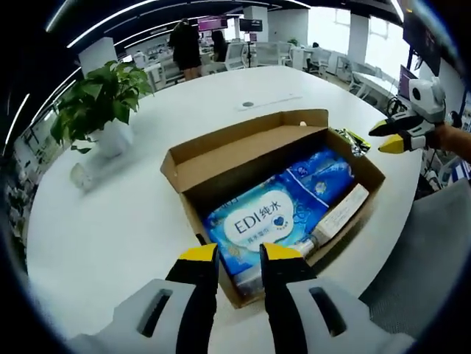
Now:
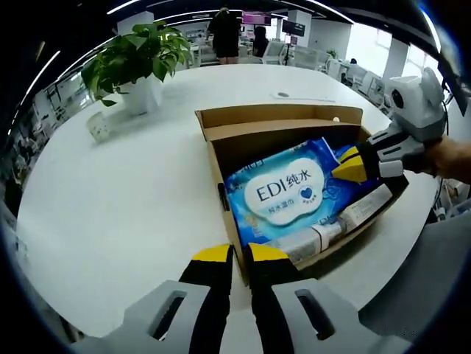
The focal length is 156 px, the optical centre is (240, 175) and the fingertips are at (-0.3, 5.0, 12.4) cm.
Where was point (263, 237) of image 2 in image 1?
[246, 263]
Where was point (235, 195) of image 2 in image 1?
[216, 230]
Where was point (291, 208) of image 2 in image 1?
[267, 235]
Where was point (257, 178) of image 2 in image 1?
[234, 214]
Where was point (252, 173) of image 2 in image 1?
[228, 210]
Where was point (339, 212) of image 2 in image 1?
[311, 230]
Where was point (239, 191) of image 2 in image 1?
[219, 226]
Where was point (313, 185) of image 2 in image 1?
[284, 213]
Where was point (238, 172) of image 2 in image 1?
[216, 211]
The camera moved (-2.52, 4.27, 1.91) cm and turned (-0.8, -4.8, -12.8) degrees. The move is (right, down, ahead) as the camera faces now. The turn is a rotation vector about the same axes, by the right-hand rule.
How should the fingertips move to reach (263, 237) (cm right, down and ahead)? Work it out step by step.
Match in image 1: (246, 263)
Lens distortion: too large to triangulate
Depth ≈ 16.2 cm
Right of the camera ≈ 2.5 cm
Down from the camera ≈ 6.8 cm
Offset = (right, down, depth) - fingertips = (2.5, 6.8, 16.2) - (-0.3, 5.0, 12.4) = (2.8, 1.8, 3.8) cm
Between the fingers? no
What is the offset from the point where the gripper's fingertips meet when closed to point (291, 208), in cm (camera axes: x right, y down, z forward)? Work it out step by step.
Match in image 1: (267, 235)
Lens distortion: too large to triangulate
Depth ≈ 17.3 cm
Right of the camera ≈ 5.9 cm
Down from the camera ≈ 3.8 cm
Offset = (right, down, depth) - fingertips = (5.9, 3.8, 17.3) - (-0.3, 5.0, 12.4) = (6.2, -1.2, 4.9) cm
Between the fingers? no
